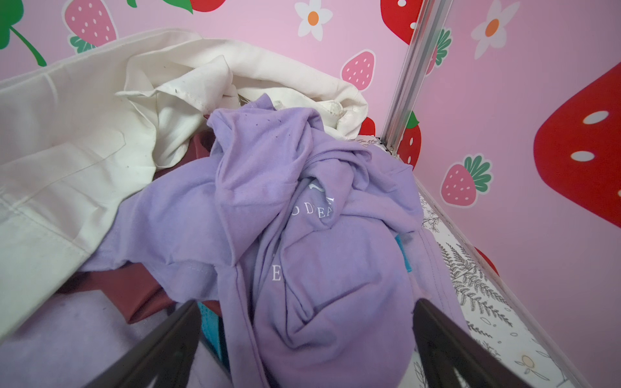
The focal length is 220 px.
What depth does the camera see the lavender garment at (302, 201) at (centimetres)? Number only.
16.6
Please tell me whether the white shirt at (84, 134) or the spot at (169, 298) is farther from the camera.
white shirt at (84, 134)
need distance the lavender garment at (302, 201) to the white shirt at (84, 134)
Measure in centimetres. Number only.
19.4
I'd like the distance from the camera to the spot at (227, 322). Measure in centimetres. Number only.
12.4
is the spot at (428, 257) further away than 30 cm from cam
No
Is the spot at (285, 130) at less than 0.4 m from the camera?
Yes
